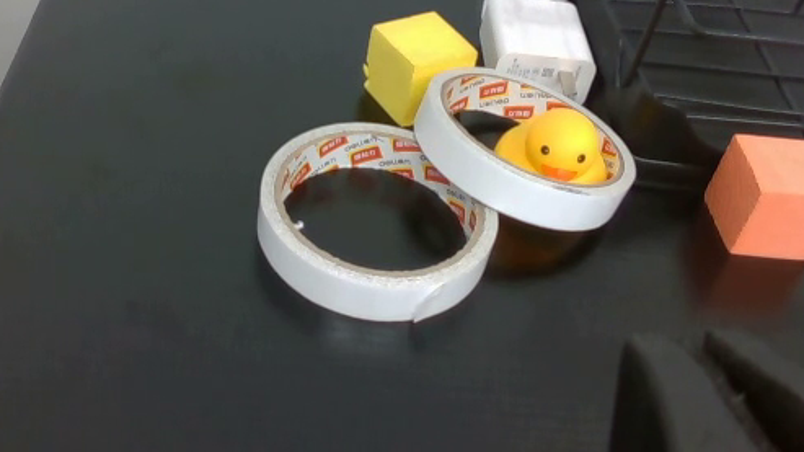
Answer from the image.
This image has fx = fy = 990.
<question>I'm about to grab the yellow duck at (553, 146). How wide is it in centimetres? Number only.</question>
<answer>4.0</answer>
